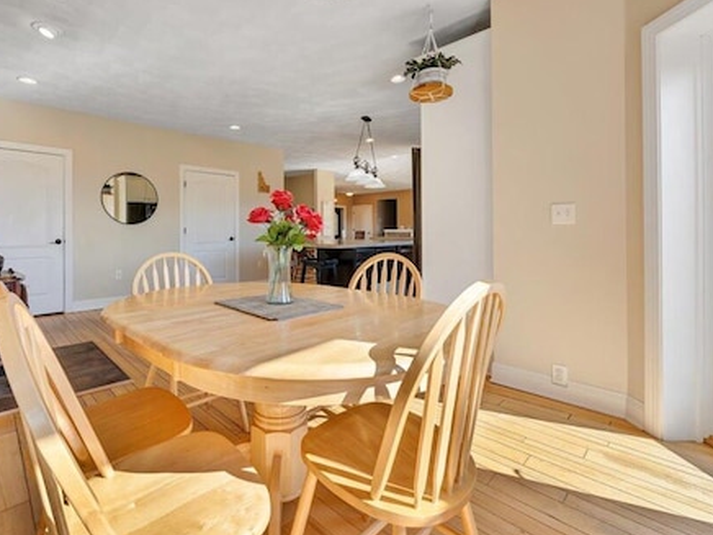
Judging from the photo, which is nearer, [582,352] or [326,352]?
[326,352]

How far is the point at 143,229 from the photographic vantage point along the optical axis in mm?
5036

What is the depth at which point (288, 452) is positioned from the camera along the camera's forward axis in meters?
1.44

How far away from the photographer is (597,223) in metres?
2.20

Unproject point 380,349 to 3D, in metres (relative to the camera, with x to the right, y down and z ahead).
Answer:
(0.05, 0.21, 1.05)

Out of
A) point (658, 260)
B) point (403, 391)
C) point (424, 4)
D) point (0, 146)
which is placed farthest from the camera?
point (0, 146)

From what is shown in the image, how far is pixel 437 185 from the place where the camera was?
9.43 feet

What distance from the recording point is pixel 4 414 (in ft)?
6.71

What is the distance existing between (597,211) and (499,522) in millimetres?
1575

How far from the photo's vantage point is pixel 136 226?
4.98 m

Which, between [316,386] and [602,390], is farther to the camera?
[602,390]

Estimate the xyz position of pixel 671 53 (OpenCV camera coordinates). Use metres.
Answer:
(1.42, -0.99, 1.88)

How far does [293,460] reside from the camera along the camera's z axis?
4.83ft

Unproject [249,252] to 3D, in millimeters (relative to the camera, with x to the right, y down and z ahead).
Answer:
(-1840, -268, 6393)

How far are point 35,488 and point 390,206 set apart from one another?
41.3 feet

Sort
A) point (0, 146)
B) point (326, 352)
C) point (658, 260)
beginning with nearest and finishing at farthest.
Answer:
1. point (326, 352)
2. point (658, 260)
3. point (0, 146)

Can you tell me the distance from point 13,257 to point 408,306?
4.67 metres

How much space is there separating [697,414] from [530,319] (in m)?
0.78

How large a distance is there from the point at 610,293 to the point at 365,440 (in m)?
1.70

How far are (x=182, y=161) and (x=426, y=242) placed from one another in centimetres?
411

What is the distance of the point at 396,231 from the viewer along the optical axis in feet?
36.9

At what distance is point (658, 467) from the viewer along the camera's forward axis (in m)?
1.85

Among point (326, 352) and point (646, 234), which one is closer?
point (326, 352)
